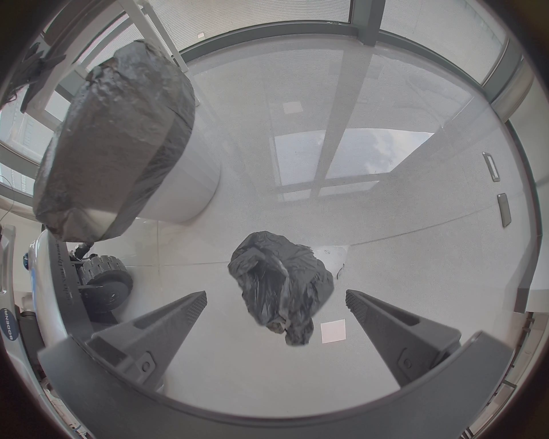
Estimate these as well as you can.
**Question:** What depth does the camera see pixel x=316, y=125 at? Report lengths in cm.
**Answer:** 27.0 cm

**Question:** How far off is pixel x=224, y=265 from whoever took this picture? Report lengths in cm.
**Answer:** 24.3 cm

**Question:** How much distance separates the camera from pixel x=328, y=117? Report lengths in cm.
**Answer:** 27.1 cm

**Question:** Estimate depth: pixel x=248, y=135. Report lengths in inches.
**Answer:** 11.3 in

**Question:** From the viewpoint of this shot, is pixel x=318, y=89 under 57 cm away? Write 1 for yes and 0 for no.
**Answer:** 1

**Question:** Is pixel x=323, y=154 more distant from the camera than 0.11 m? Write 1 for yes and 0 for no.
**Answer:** 1

